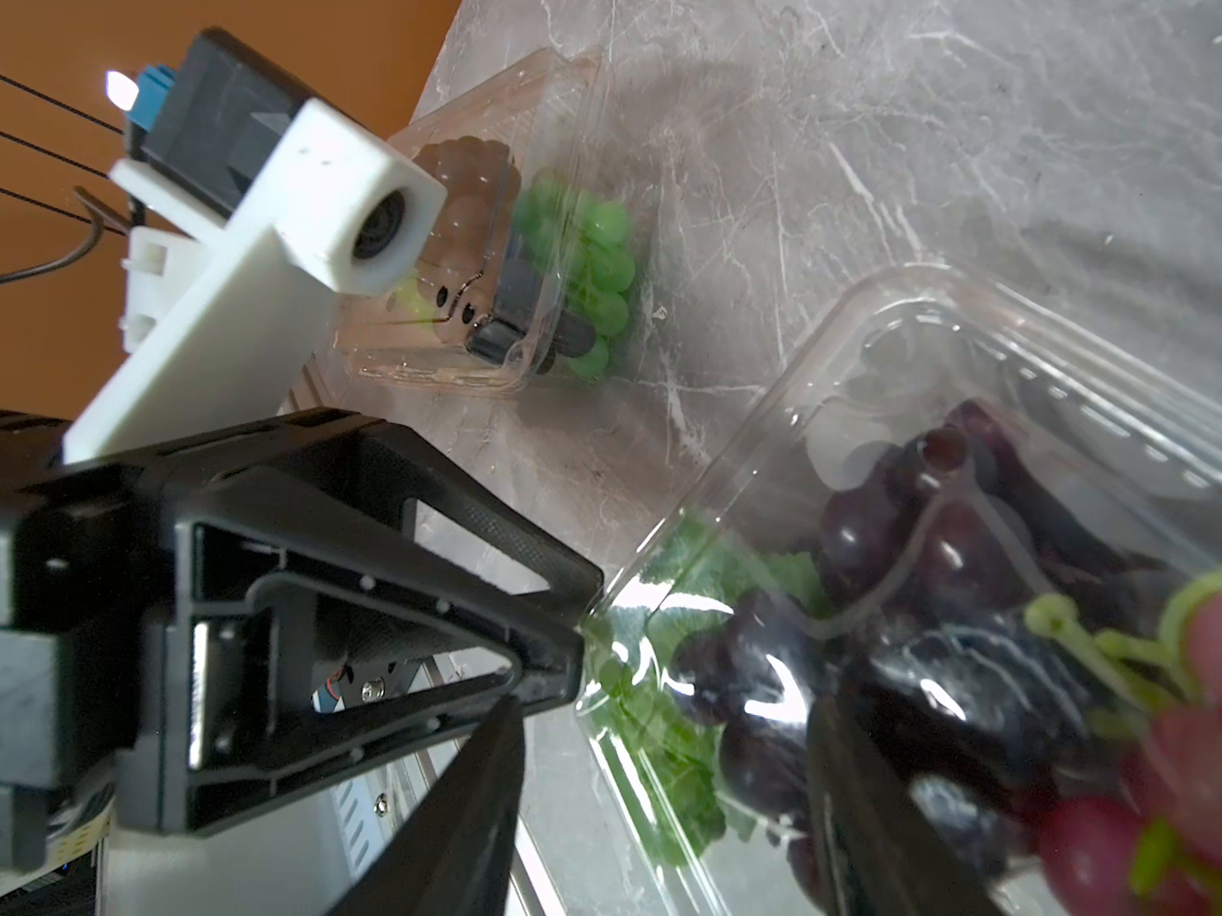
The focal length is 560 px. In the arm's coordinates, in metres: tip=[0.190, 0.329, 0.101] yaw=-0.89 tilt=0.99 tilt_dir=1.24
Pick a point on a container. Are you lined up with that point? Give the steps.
Container: at (509, 306)
Where the gripper would land if lowered vertically: (757, 706)
Gap right in the image ≈ -0.092 m
Gap up in the image ≈ 0.116 m
Image right, in the arm's axes = (cos(yaw), sin(yaw)) = (cos(-0.89), sin(-0.89)) = (0.629, -0.777)
Image up, in the arm's axes = (-sin(yaw), cos(yaw)) = (0.777, 0.629)
Move = gap right × image right + gap up × image up = -0.092 × (0.629, -0.777) + 0.116 × (0.777, 0.629) = (0.032, 0.144) m
New position = tip + move = (0.190, 0.329) + (0.032, 0.144) = (0.222, 0.473) m
Distance to move = √(0.032² + 0.144²) = 0.148 m
Lined up (within 0.02 m)? 0.148 ≥ 0.02, so no
